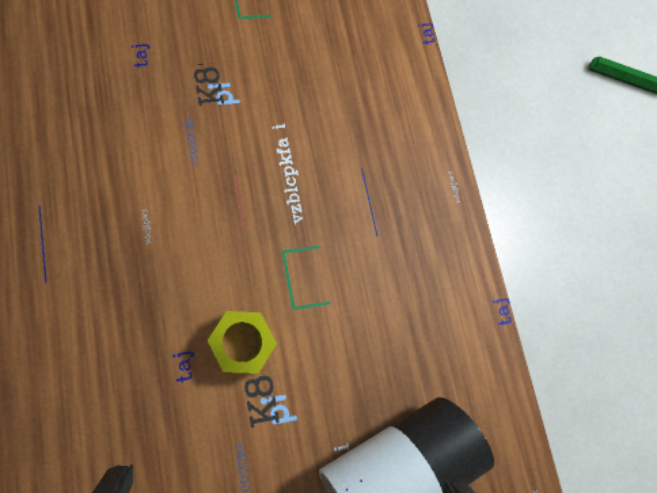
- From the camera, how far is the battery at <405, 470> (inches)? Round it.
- 6in
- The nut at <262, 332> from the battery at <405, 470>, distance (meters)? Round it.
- 0.08m
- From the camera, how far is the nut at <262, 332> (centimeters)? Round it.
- 18cm
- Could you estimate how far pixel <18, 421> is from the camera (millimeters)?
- 154mm
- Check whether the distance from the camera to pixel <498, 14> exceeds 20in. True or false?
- false
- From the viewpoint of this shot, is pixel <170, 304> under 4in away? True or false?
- false
